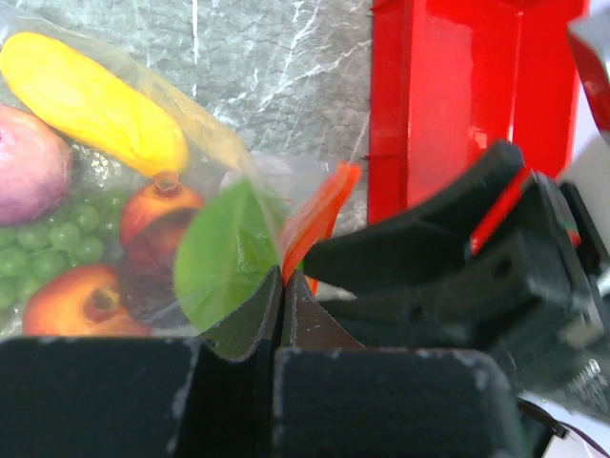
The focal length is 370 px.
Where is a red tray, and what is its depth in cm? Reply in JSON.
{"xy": [471, 73], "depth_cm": 46.3}
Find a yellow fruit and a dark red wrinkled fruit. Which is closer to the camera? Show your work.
Yellow fruit: at (64, 86), depth ~ 22.6 cm
Dark red wrinkled fruit: at (149, 300), depth ~ 28.1 cm
Compare the depths: 22.6 < 28.1
Answer: yellow fruit
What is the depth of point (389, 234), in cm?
17.7
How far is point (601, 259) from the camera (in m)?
0.109
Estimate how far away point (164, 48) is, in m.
0.288
